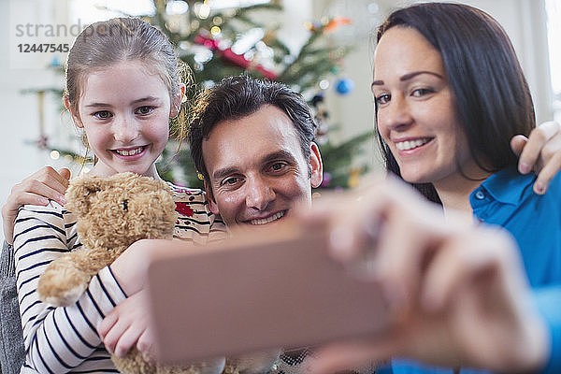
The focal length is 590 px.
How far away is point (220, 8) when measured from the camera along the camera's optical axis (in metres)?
2.64

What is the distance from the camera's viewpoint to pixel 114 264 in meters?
0.85

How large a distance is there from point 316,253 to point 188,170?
6.06ft

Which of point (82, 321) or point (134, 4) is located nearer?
point (82, 321)

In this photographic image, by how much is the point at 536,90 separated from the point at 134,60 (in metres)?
2.75

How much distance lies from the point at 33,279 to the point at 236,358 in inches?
13.2

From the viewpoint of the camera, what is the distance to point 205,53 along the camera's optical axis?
92.9 inches

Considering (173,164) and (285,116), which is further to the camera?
(173,164)

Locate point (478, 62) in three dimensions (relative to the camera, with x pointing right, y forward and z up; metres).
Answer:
(0.28, 0.84, 0.18)

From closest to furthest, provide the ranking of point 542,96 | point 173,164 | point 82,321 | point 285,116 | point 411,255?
point 411,255
point 82,321
point 285,116
point 173,164
point 542,96

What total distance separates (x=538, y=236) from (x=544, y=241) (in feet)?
0.05

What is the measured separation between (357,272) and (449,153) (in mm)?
408

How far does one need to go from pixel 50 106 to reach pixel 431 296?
138 inches

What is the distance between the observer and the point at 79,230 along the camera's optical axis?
910mm

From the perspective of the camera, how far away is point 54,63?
242cm

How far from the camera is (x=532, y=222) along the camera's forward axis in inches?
30.5

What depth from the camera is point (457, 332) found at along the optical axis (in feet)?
1.50

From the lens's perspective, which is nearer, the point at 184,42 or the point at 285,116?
the point at 285,116

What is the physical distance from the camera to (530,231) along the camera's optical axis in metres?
0.77

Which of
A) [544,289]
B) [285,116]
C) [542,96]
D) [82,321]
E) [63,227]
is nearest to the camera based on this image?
[544,289]

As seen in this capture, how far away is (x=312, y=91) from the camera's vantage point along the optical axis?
3080 mm

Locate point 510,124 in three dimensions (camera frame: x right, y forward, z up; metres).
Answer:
(0.34, 0.86, 0.09)

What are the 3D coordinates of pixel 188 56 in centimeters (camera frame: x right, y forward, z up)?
(-35, 226, 50)
